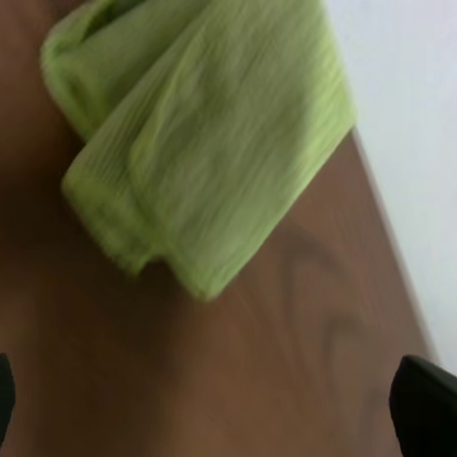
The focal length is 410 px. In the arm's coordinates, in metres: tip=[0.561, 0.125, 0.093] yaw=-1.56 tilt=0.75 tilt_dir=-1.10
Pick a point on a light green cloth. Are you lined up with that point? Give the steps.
Light green cloth: at (197, 83)
Spot straight below the gripper: (40, 281)
Gap right in the image ≈ 0.046 m
Gap up in the image ≈ 0.080 m
Image right, in the arm's axes = (cos(yaw), sin(yaw)) = (cos(-1.56), sin(-1.56)) = (0.011, -1.000)
Image up, in the arm's axes = (-sin(yaw), cos(yaw)) = (1.000, 0.011)
Move = gap right × image right + gap up × image up = 0.046 × (0.011, -1.000) + 0.080 × (1.000, 0.011) = (0.081, -0.045) m
Goal = tip + move = (0.561, 0.125) + (0.081, -0.045) = (0.642, 0.080) m
Distance to move = √(0.081² + (-0.045)²) = 0.093 m
Lined up (within 0.02 m)? 0.093 ≥ 0.02, so no
